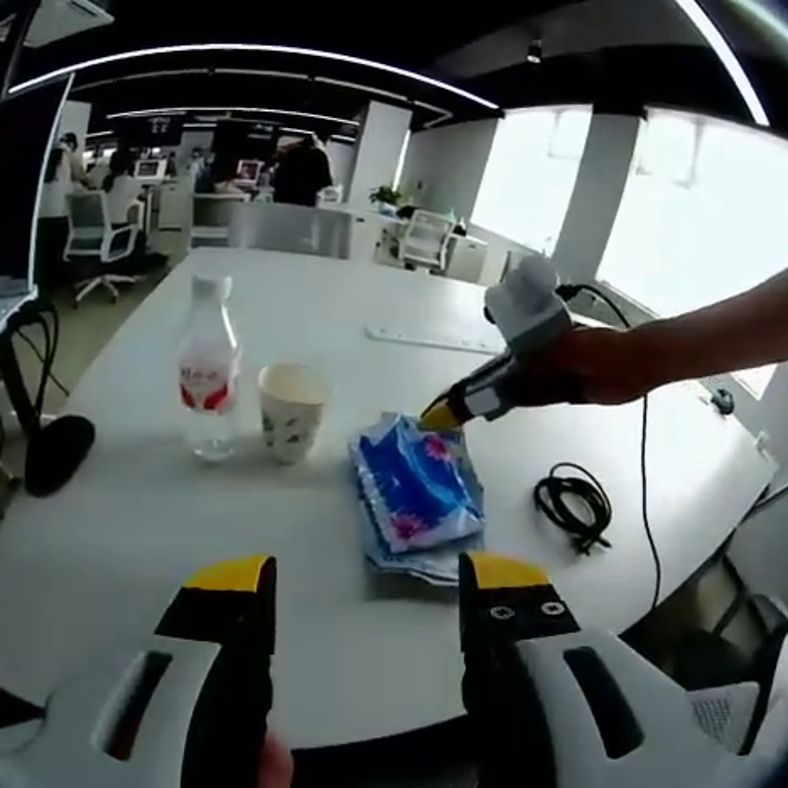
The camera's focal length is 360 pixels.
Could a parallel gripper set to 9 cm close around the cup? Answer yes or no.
yes
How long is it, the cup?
Somewhere around 9.4 cm.
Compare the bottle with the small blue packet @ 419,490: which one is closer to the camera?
The bottle is closer.
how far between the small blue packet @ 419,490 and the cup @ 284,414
I'd say 13.5 cm.
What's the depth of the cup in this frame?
The cup sits about 30.6 cm away.
